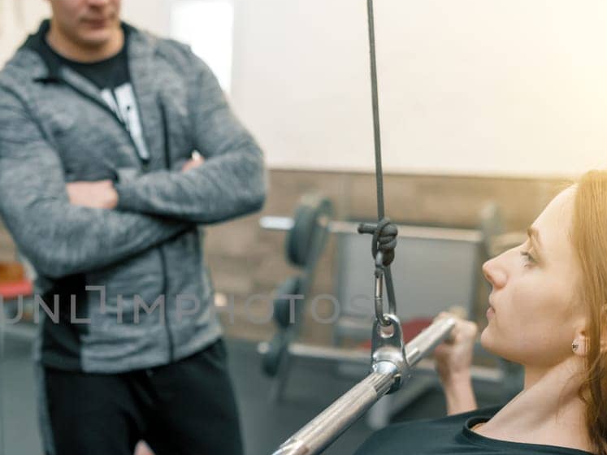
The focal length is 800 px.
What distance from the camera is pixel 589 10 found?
3.72 meters

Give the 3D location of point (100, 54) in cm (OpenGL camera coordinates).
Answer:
(-35, 30, -137)

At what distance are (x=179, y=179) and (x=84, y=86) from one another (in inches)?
8.8

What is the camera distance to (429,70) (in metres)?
4.07

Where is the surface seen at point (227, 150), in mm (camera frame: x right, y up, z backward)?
(-132, 131, -1395)

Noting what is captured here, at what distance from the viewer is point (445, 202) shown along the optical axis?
13.6 feet

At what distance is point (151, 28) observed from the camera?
366cm

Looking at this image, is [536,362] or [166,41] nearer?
[536,362]

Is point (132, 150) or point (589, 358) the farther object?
point (132, 150)

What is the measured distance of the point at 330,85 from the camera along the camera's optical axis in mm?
4175

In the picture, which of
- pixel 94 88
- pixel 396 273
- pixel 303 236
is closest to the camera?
pixel 94 88

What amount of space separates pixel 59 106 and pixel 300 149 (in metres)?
3.01

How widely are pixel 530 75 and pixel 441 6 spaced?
1.70 ft

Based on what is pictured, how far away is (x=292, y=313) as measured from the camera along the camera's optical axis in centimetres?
292

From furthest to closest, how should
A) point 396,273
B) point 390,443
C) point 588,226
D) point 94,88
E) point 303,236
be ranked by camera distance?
point 396,273 → point 303,236 → point 94,88 → point 390,443 → point 588,226

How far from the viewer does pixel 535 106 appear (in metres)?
3.91

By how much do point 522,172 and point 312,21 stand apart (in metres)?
1.23

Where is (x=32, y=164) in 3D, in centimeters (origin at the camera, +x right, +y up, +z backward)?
(-42, 10, -123)

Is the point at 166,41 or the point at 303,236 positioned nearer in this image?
the point at 166,41

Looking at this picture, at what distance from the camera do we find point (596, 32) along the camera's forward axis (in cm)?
369

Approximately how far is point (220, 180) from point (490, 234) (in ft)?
7.82

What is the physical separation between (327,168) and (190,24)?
1.02 metres

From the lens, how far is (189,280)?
1.36m
